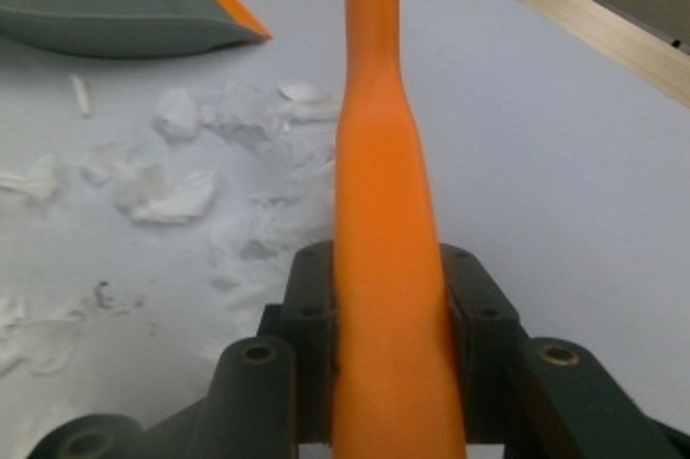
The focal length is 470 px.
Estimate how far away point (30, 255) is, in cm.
16.9
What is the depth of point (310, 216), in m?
0.190
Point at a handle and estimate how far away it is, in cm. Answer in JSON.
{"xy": [385, 212], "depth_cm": 8.6}
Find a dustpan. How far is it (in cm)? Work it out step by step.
Position in the image: (103, 24)
Edge pixels: (1, 28), (263, 28)
Size in pixels = 263 - 1 = 262 px
Actual size: about 12.7 cm
Depth = focal length * actual size / size in pixels = 470 * 12.7 / 262 = 22.8 cm
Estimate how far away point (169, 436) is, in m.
0.062
